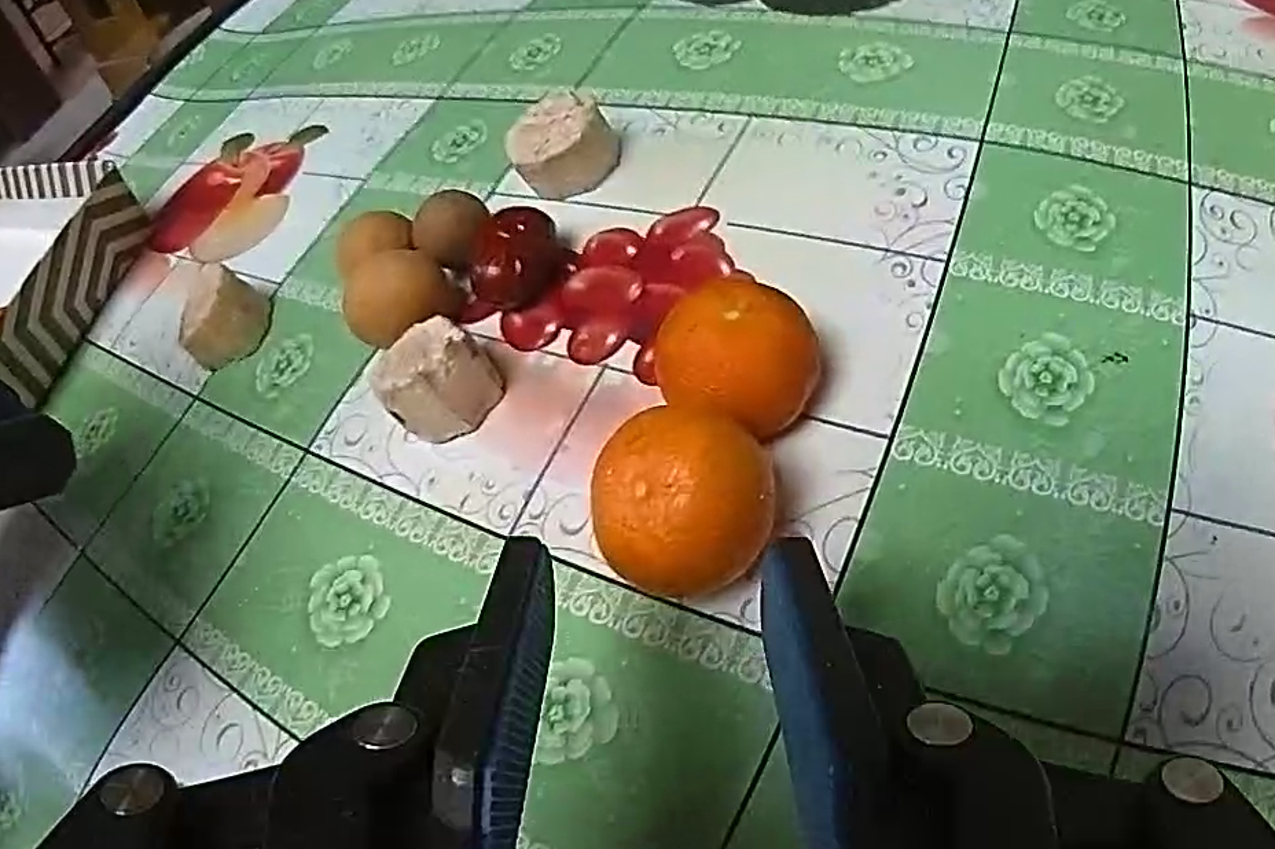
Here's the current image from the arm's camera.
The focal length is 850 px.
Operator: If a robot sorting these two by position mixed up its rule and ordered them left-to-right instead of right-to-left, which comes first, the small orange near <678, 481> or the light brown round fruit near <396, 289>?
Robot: The light brown round fruit
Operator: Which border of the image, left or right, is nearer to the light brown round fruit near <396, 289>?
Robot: Left
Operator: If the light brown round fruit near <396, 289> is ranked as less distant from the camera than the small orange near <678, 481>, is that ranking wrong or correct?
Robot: Wrong
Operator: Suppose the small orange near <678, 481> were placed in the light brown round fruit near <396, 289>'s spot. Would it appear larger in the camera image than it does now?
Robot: No
